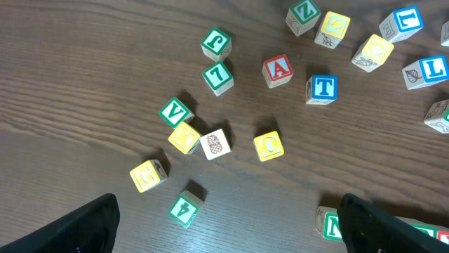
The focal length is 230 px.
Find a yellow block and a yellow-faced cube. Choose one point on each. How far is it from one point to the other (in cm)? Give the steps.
Yellow block: at (335, 21), depth ≈ 28.6 cm
Yellow-faced cube: at (267, 143), depth ≈ 27.5 cm
Gap across the image ≈ 17.7 cm
Depth gap = 28.6 - 27.5 = 1.1 cm
Total distance = sqrt(gap across the image^2 + depth gap^2) = sqrt(17.7^2 + 1.1^2) = 17.7 cm
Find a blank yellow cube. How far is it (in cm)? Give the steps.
Location: (149, 175)
Opposite edges: (135, 182), (161, 167)
Size in the image = sqrt((161 - 135)^2 + (182 - 167)^2) = 30 px
Physical size ≈ 3.7 cm
Depth = focal length * physical size / size in the image = 230 * 3.7 / 30 = 28.4 cm
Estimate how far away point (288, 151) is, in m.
0.301
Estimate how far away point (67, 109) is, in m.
0.333
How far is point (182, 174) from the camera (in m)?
0.308
